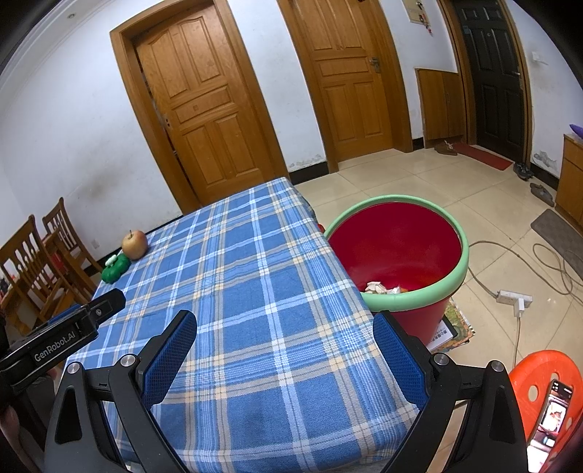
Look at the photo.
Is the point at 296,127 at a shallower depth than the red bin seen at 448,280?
No

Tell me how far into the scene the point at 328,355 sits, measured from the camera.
0.185 m.

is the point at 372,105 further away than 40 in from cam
Yes

